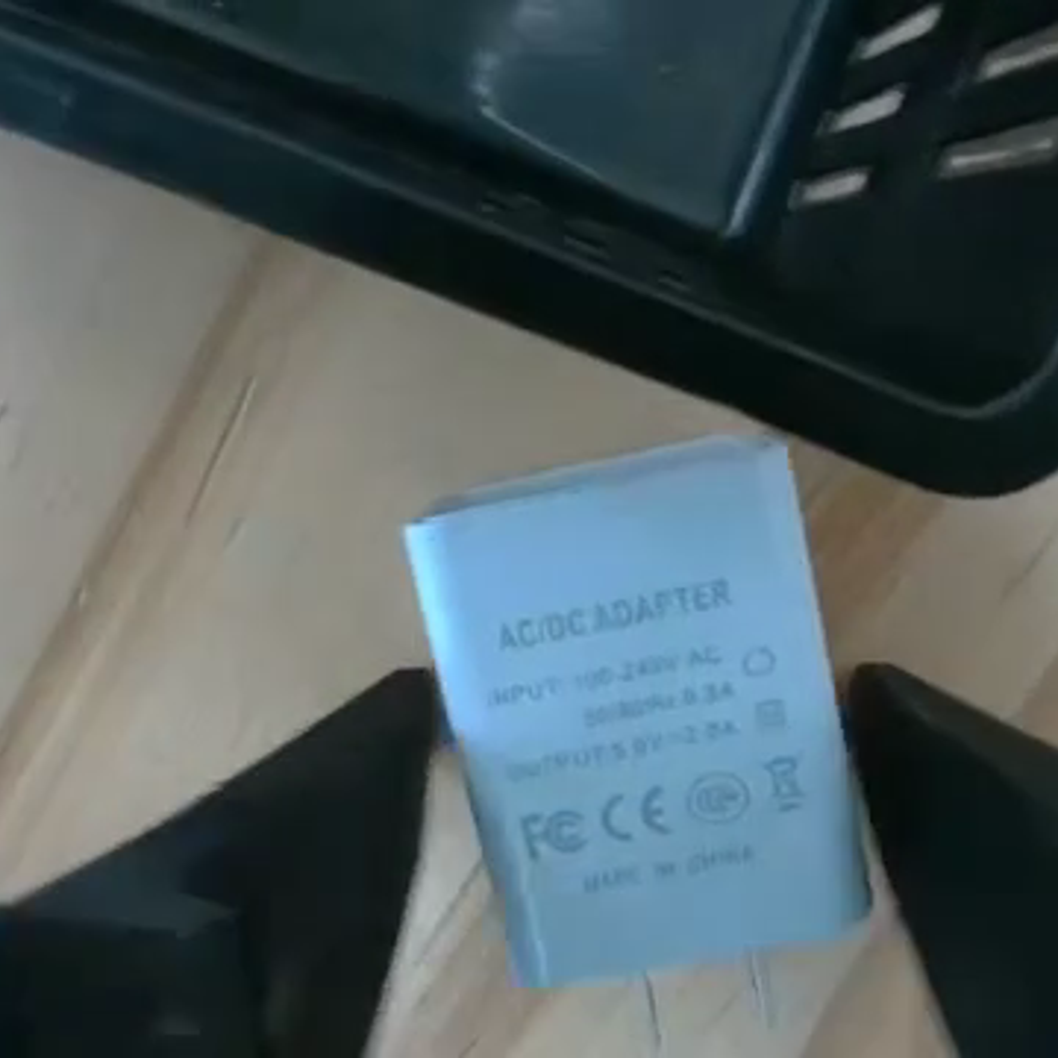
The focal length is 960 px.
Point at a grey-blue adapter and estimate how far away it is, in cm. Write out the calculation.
Pixel: (639, 721)
Opposite edges: (460, 751), (829, 677)
Apparent size = √((829 − 460)² + (751 − 677)²) = 376 px
Physical size ≈ 3.3 cm
Depth = focal length × physical size ÷ apparent size = 960 × 3.3 ÷ 376 = 8.4 cm
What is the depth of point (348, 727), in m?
0.086
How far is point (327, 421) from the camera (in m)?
0.101
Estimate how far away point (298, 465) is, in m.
0.102
